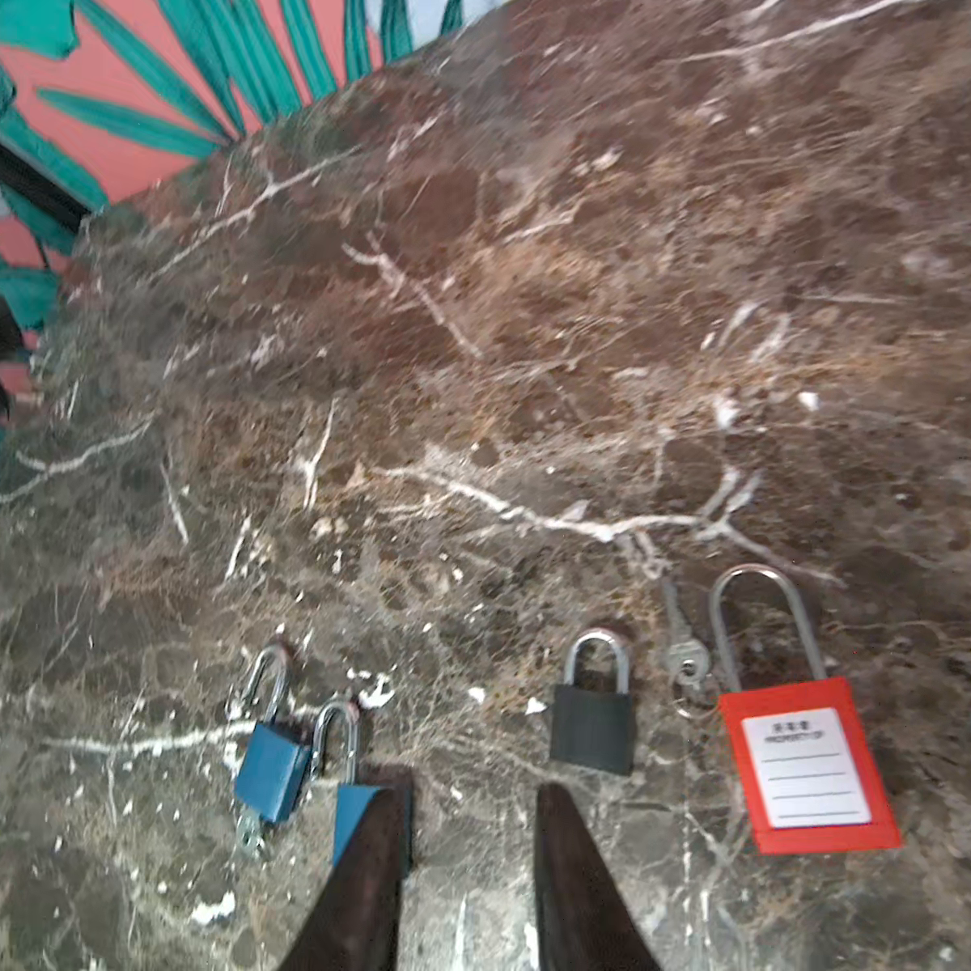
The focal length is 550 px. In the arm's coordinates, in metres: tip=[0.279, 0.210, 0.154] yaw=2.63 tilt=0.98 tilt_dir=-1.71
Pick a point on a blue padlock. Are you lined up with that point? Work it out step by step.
Blue padlock: at (273, 770)
Where the gripper would land, going straight down: (633, 783)
Offset right in the image: about -0.175 m
Offset up in the image: about 0.004 m
Image right, in the arm's axes = (cos(yaw), sin(yaw)) = (cos(2.63), sin(2.63)) = (-0.872, 0.490)
Image up, in the arm's axes = (-sin(yaw), cos(yaw)) = (-0.490, -0.872)
Move = offset right * image right + offset up * image up = -0.175 * (-0.872, 0.490) + 0.004 * (-0.490, -0.872) = (0.151, -0.089) m
Target = tip + move = (0.279, 0.210) + (0.151, -0.089) = (0.430, 0.121) m
Distance to move = sqrt(0.151^2 + (-0.089)^2) = 0.175 m
Lined up (within 0.02 m)? 0.175 >= 0.02, so no
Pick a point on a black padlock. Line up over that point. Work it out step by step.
Black padlock: at (591, 716)
Where the gripper would land, going straight down: (633, 783)
Offset right in the image: about -0.010 m
Offset up in the image: about 0.022 m
Image right, in the arm's axes = (cos(yaw), sin(yaw)) = (cos(2.63), sin(2.63)) = (-0.872, 0.490)
Image up, in the arm's axes = (-sin(yaw), cos(yaw)) = (-0.490, -0.872)
Move = offset right * image right + offset up * image up = -0.010 * (-0.872, 0.490) + 0.022 * (-0.490, -0.872) = (-0.002, -0.024) m
Target = tip + move = (0.279, 0.210) + (-0.002, -0.024) = (0.277, 0.186) m
Distance to move = sqrt((-0.002)^2 + (-0.024)^2) = 0.024 m
Lined up before moving (within 0.02 m)? 0.024 >= 0.02, so no
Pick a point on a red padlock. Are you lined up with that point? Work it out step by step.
Red padlock: at (818, 803)
Where the gripper would land, going straight down: (633, 783)
Offset right in the image: about 0.060 m
Offset up in the image: about -0.004 m
Image right, in the arm's axes = (cos(yaw), sin(yaw)) = (cos(2.63), sin(2.63)) = (-0.872, 0.490)
Image up, in the arm's axes = (-sin(yaw), cos(yaw)) = (-0.490, -0.872)
Move = offset right * image right + offset up * image up = 0.060 * (-0.872, 0.490) + (-0.004) * (-0.490, -0.872) = (-0.050, 0.033) m
Target = tip + move = (0.279, 0.210) + (-0.050, 0.033) = (0.229, 0.243) m
Distance to move = sqrt((-0.050)^2 + 0.033^2) = 0.060 m
Lined up (within 0.02 m)? 0.060 >= 0.02, so no
